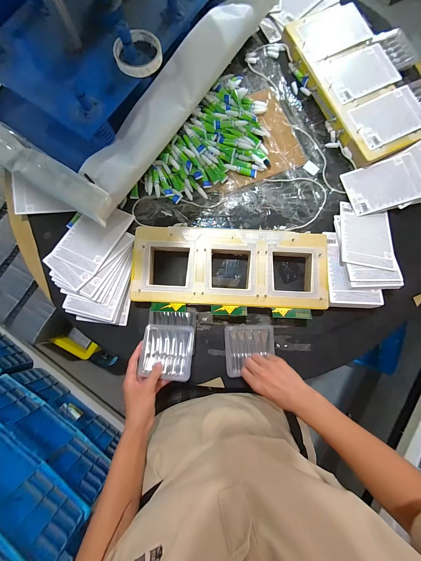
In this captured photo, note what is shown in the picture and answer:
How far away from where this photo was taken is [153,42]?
0.44 m

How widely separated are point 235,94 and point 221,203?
0.913ft

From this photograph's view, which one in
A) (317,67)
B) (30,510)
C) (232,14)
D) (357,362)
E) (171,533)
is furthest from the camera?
(357,362)

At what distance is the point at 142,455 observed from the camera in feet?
1.27

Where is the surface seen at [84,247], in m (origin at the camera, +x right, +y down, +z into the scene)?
(-0.280, -0.074, 0.512)

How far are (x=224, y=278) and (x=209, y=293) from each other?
0.215ft

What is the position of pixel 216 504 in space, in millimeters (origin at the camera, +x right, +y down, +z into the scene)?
(6, 223, 230)

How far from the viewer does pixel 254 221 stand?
0.56 metres

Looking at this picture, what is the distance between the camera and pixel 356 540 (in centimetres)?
20.5

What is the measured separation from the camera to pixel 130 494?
35.4cm

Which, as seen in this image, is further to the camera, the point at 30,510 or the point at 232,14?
the point at 232,14

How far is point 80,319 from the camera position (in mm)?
521

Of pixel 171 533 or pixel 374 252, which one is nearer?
pixel 171 533

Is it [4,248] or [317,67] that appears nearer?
[317,67]

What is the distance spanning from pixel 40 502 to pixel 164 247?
0.50 m

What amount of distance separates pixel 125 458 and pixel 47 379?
0.44 meters

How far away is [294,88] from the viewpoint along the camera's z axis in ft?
1.98

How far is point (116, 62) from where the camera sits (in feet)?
1.45

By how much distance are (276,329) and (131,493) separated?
38.6 centimetres

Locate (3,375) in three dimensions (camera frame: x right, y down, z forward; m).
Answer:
(-0.509, 0.235, 0.567)

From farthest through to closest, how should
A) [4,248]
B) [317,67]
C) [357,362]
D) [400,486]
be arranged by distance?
[357,362], [4,248], [317,67], [400,486]

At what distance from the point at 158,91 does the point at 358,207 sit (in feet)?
1.71

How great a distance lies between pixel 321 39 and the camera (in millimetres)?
580
